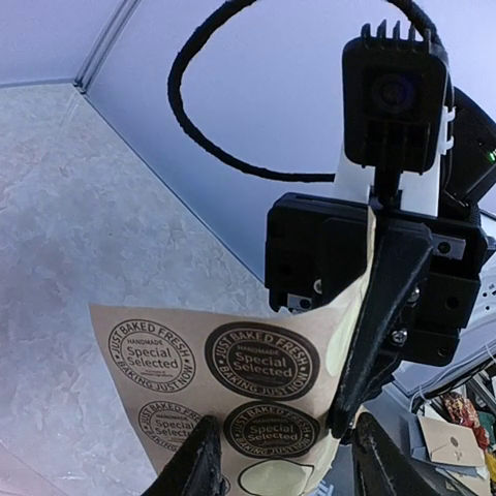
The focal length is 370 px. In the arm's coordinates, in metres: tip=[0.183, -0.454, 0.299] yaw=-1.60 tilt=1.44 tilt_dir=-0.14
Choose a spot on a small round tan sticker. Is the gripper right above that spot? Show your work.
Small round tan sticker: pixel (147, 350)
Going straight down, the gripper lands at: (286, 429)
Gap right in the image ≈ -0.043 m
Gap up in the image ≈ 0.008 m
Image right, in the arm's axes = (cos(yaw), sin(yaw)) = (cos(-1.60), sin(-1.60)) = (-0.029, -1.000)
Image up, in the arm's axes = (-sin(yaw), cos(yaw)) = (1.000, -0.029)
Move = gap right × image right + gap up × image up = -0.043 × (-0.029, -1.000) + 0.008 × (1.000, -0.029) = (0.009, 0.043) m
New position = tip + move = (0.183, -0.454) + (0.009, 0.043) = (0.192, -0.411) m
Distance to move = √(0.009² + 0.043²) = 0.044 m
Lined up (within 0.02 m)? 0.044 ≥ 0.02, so no
